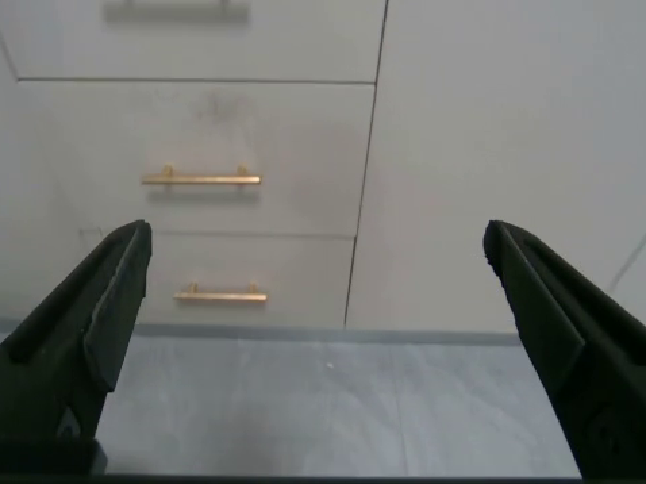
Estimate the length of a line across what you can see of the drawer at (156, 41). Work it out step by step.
Physical size ≈ 40.1 cm
Edge pixels: (4, 41), (379, 41)
Apparent size = 379 - 4 = 375 px
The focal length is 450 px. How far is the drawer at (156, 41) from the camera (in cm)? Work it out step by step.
Depth = focal length · physical size / apparent size = 450 · 40.1 / 375 = 48.1 cm
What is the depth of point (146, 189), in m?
0.610
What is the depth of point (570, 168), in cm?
56.5
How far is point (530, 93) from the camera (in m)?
0.497
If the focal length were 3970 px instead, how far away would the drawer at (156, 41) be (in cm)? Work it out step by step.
Depth = focal length · physical size / apparent size = 3970 · 40.1 / 375 = 424.5 cm
